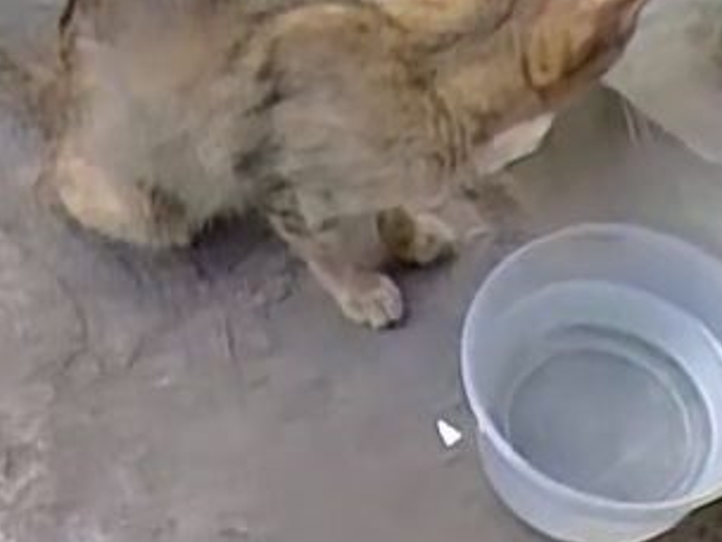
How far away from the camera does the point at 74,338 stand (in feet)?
2.49

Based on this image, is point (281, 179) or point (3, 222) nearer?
point (281, 179)

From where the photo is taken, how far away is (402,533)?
27.51 inches

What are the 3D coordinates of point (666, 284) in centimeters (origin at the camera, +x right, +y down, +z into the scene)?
(14.8, 0.6, 70.9)

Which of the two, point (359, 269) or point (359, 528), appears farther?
point (359, 269)

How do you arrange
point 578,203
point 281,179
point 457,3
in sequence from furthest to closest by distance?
point 578,203 → point 281,179 → point 457,3

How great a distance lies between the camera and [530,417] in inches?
28.81

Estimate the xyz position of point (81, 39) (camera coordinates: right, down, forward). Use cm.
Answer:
(-14.0, -11.7, 71.7)

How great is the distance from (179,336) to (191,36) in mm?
186

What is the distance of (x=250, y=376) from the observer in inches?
29.24

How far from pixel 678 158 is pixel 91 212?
30.2cm

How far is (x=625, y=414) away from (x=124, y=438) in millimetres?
253

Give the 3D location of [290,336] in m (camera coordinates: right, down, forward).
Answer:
(-0.037, 0.035, 0.761)

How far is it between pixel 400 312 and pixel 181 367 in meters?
0.12

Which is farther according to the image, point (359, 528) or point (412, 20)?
point (359, 528)

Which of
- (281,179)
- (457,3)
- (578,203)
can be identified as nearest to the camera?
(457,3)

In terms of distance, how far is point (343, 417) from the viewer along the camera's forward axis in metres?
0.72

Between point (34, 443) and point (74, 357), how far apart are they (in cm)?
6.0

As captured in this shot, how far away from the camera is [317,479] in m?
0.70

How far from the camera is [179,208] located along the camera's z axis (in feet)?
2.39

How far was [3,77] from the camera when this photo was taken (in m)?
0.83

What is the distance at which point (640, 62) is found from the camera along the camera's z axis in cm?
73.3

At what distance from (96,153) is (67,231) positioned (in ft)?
0.17
